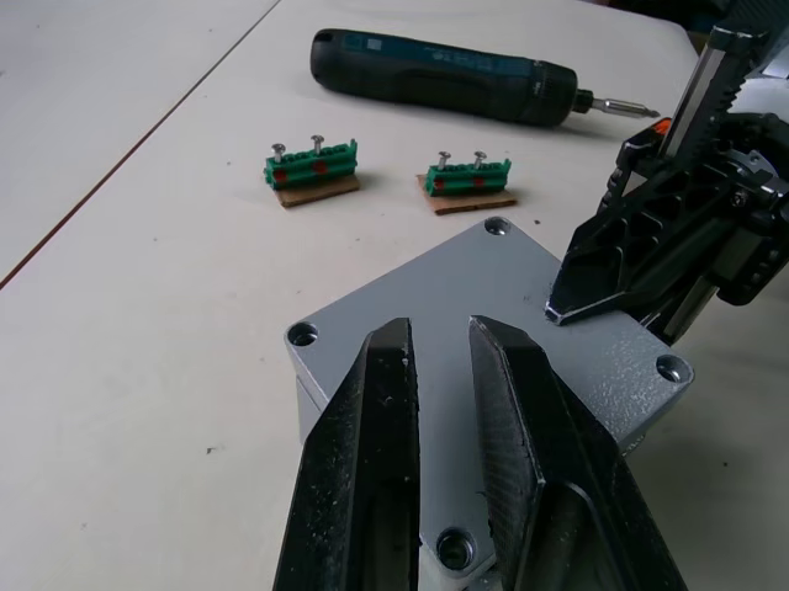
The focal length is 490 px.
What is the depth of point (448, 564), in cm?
9.3
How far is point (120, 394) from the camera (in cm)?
16.4
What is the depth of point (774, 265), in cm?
14.1
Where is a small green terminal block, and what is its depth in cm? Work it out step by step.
Location: (318, 165)
Edges: (266, 169), (356, 151)
Size in the image = sqrt((356 - 266)^2 + (169 - 151)^2) = 92 px
Actual size ≈ 4.6 cm
Distance from the camera = focal length * actual size / size in the image = 490 * 4.6 / 92 = 24.5 cm
